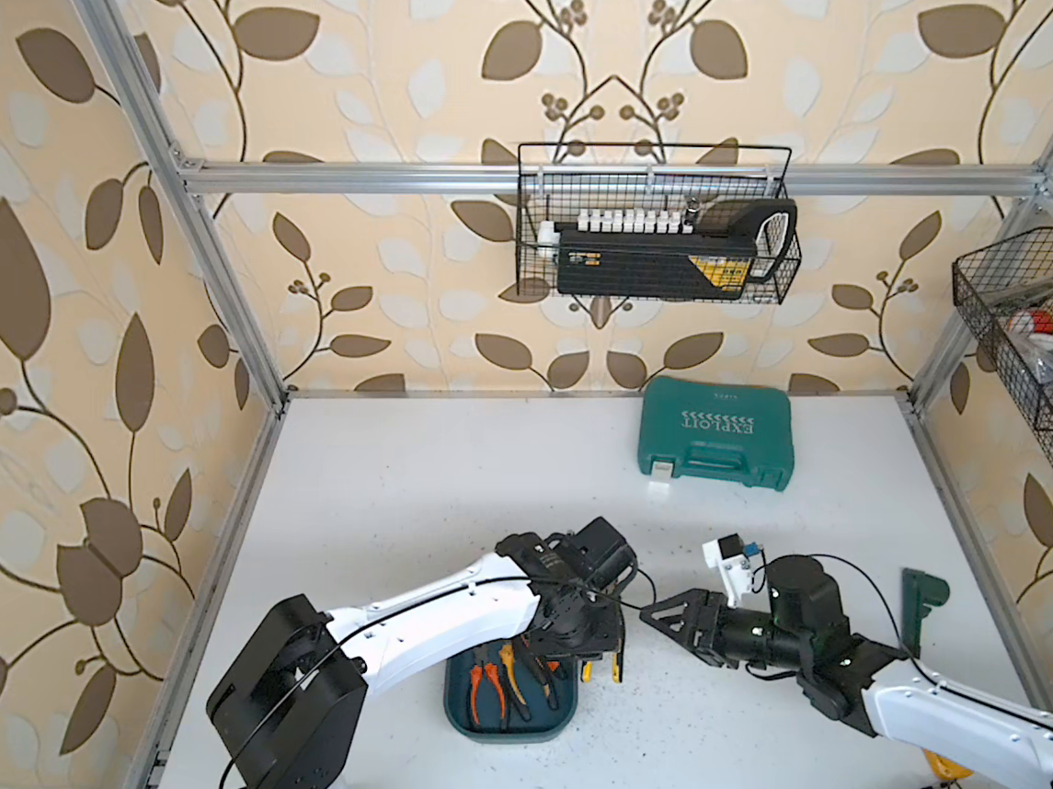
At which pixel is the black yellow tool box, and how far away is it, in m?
(714, 260), 0.853 m
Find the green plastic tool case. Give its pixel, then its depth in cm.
(688, 428), 112.2 cm
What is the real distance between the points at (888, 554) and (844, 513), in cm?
8.9
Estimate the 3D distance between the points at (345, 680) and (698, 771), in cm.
55.3
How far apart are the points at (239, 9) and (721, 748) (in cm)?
106.4
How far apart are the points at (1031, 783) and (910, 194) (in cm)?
81.4
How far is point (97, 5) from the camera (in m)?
0.773
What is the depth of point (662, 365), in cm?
122.0
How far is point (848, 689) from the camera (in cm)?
62.3
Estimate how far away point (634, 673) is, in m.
0.906
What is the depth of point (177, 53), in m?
0.839
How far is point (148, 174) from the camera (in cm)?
91.1
